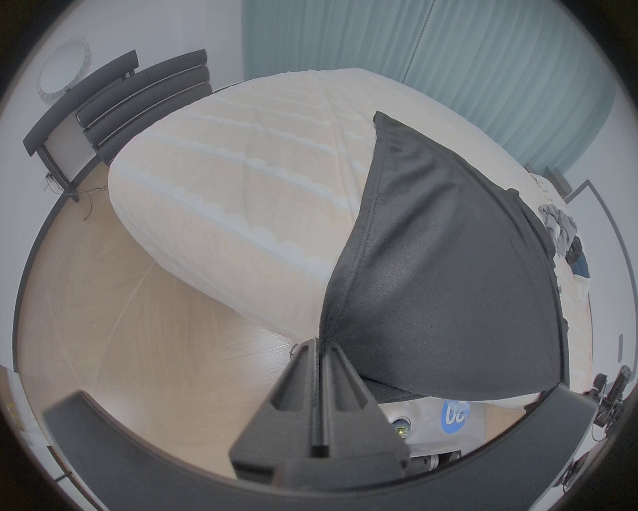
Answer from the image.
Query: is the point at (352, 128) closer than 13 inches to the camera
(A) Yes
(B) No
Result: A
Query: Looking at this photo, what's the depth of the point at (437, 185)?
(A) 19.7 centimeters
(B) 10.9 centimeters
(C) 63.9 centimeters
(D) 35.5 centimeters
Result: A
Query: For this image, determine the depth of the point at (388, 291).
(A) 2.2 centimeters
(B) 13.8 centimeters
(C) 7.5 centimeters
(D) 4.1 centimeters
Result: B
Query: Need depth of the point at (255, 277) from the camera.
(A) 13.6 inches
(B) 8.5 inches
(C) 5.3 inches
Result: C
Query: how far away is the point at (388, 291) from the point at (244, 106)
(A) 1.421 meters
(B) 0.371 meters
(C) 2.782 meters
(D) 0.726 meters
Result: B
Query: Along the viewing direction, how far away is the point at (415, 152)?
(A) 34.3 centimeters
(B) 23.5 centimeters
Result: B
